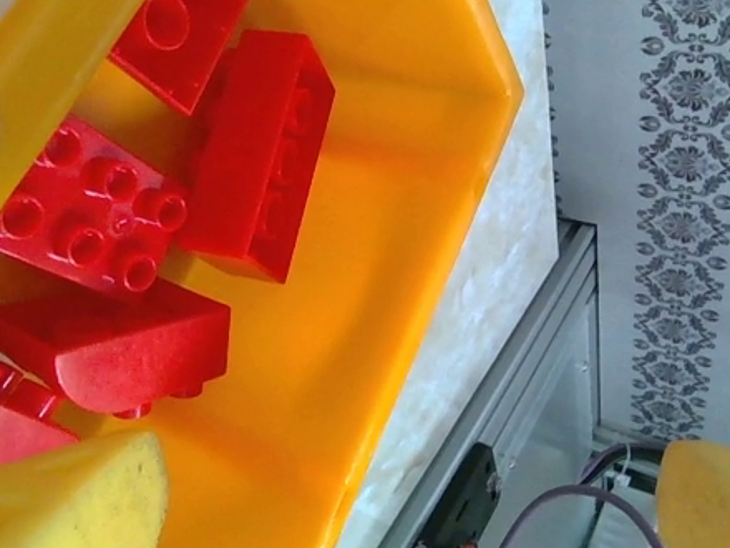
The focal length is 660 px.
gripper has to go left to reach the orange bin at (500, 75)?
no
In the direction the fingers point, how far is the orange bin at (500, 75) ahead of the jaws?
Approx. 106 millimeters.
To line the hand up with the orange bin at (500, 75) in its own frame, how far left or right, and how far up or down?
Right by 23 millimeters, up by 32 millimeters.
